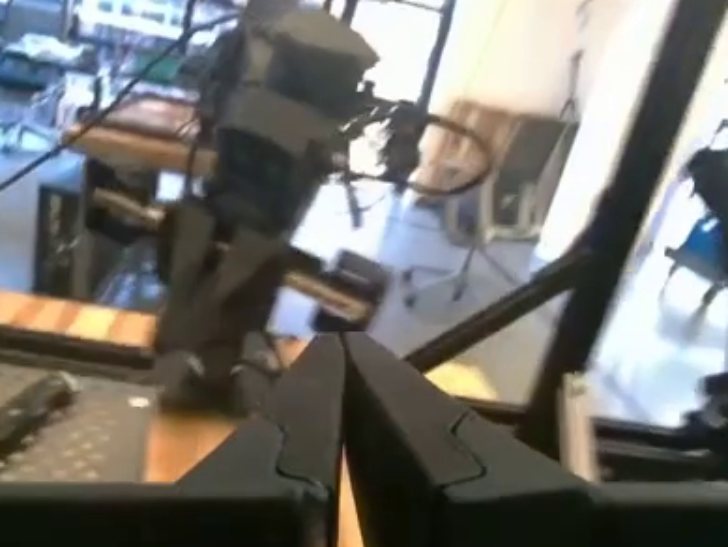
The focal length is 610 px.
[request] Find the distance between pixel (495, 32) and the camera. No need to be exact. Tell me briefly.
[reply] About 4.2 metres.
[request] What's the depth to pixel (545, 160)? No need to be exact. Tell me briefly.
[reply] Depth: 3.0 metres.
[request] Compare pixel (422, 461) with pixel (448, 73): which one is closer to the camera? Tell me briefly.
[reply] Pixel (422, 461) is closest.
[request] What's the camera's distance to pixel (446, 266)? No need to be exact. Tell me briefly.
[reply] It's about 3.7 metres away.
[request] which of pixel (710, 467) and pixel (444, 274) does the camera see from farther away
Tell me briefly.
[reply] I'd go with pixel (444, 274).
[request] How far apart, point to point, are pixel (710, 467) and pixel (545, 160)? No need to be exact. Tell me briefly.
[reply] About 2.4 metres, straight-line.
